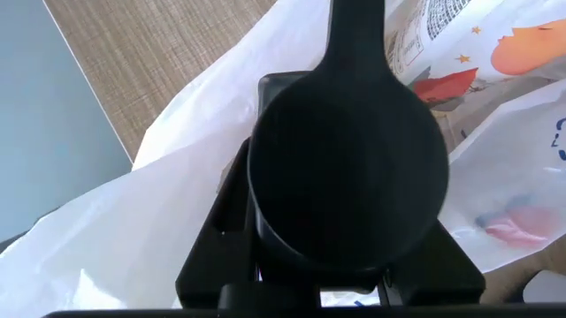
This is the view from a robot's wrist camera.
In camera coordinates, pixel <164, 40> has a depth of 18.7 cm.
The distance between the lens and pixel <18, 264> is 15.4 cm.
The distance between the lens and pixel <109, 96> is 18.1 cm.
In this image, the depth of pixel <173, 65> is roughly 18.5 cm.
